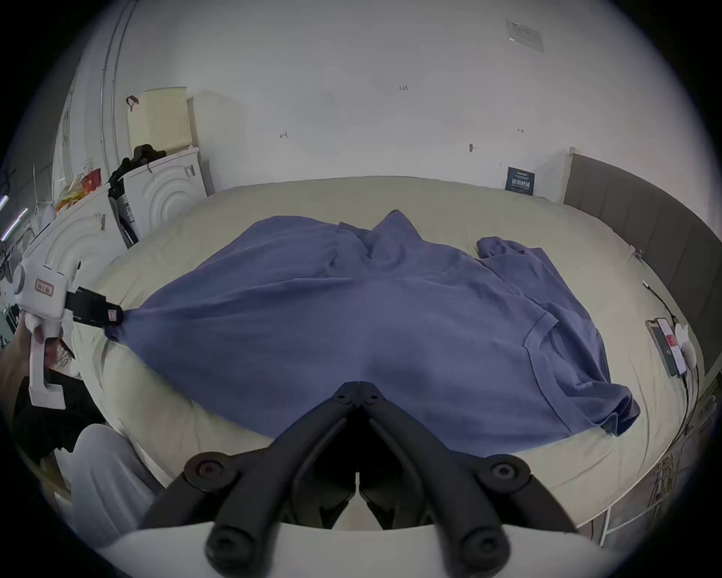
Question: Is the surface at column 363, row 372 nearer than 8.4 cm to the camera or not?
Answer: No

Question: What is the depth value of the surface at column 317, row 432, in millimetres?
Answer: 64 mm

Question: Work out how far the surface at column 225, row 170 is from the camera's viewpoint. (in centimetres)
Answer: 108.5 cm

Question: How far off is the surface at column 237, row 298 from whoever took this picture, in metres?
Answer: 0.233 m

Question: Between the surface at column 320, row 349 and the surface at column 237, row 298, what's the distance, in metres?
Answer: 0.126 m

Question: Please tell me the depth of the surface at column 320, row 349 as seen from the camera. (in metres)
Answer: 0.197 m

